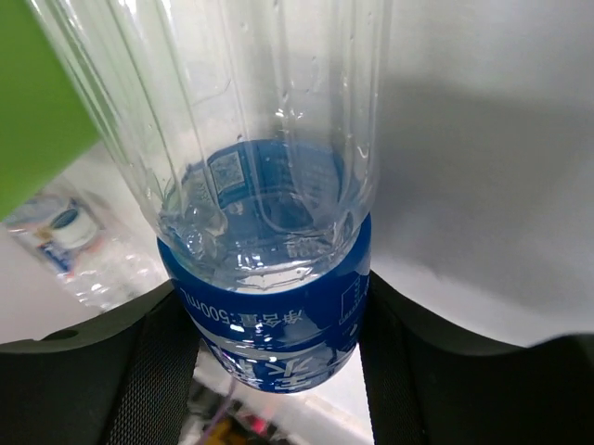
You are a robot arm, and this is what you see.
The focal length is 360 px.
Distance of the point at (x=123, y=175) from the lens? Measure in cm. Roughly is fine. Depth: 25 cm.
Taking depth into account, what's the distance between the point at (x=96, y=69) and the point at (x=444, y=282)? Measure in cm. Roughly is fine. The distance is about 19 cm.
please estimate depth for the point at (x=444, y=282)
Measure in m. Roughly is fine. Roughly 0.15 m.
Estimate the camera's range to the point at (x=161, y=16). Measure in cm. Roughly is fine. Roughly 12 cm.
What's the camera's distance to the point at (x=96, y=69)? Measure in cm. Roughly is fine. Looks like 17 cm.
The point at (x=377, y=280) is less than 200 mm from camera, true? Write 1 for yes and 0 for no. 1
